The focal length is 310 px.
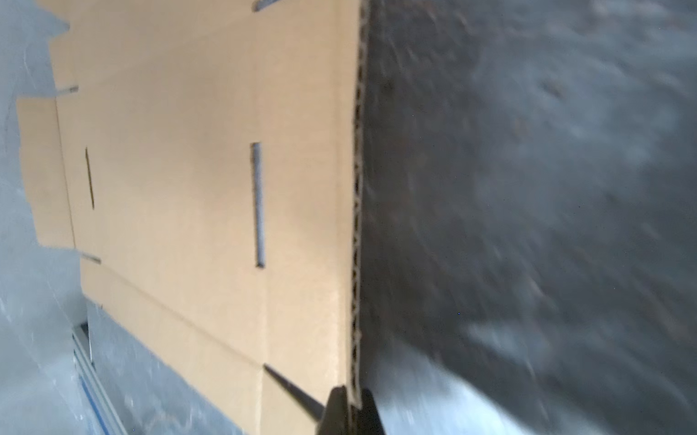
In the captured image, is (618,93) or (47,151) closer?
(618,93)

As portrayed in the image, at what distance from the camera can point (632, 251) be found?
69 mm

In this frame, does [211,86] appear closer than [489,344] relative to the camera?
No

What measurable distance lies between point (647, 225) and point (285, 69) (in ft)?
0.378

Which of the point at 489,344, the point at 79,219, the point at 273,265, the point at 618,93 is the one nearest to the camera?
the point at 618,93

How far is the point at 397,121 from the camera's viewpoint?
0.102m

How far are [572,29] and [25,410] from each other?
0.753m

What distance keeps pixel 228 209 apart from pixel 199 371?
4.38 inches

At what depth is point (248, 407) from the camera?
0.162m

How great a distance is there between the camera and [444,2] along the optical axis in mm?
89

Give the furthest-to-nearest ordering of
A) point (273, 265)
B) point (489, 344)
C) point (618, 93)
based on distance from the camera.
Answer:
point (273, 265), point (489, 344), point (618, 93)

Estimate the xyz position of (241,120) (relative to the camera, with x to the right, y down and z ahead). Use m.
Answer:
(-0.046, -0.039, 0.134)

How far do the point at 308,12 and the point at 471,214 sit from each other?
0.276 ft

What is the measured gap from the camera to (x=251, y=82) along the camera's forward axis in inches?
5.00

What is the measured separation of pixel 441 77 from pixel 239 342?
0.144 metres

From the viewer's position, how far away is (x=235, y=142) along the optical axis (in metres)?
0.138

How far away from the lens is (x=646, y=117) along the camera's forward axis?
6.6 cm

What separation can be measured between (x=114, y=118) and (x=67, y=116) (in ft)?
0.500

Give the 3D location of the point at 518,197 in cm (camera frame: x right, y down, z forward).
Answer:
(4.6, -0.5, 8.3)

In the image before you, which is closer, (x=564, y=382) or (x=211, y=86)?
(x=564, y=382)

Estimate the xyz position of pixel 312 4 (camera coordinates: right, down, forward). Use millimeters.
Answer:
(-12, -68, 107)

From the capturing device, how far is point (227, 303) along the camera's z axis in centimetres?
15.7

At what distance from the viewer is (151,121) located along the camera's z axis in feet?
0.621
